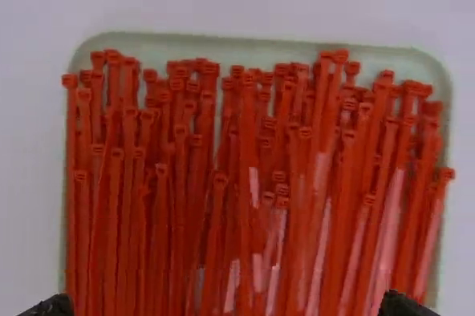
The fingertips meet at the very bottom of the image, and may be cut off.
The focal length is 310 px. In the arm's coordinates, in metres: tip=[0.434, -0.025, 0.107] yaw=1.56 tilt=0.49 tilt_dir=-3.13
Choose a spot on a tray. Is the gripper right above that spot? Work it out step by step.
Tray: at (242, 44)
Where the gripper would land: (229, 252)
Offset right in the image ≈ 0.011 m
Offset up in the image ≈ 0.144 m
Image right, in the arm's axes = (cos(yaw), sin(yaw)) = (cos(1.56), sin(1.56)) = (0.011, 1.000)
Image up, in the arm's axes = (-sin(yaw), cos(yaw)) = (-1.000, 0.011)
Move = offset right · image right + offset up · image up = 0.011 · (0.011, 1.000) + 0.144 · (-1.000, 0.011) = (-0.144, 0.013) m
Goal = tip + move = (0.434, -0.025) + (-0.144, 0.013) = (0.290, -0.012) m
Length of the move = √((-0.144)² + 0.013²) = 0.145 m
Lined up (within 0.02 m)? 0.145 ≥ 0.02, so no
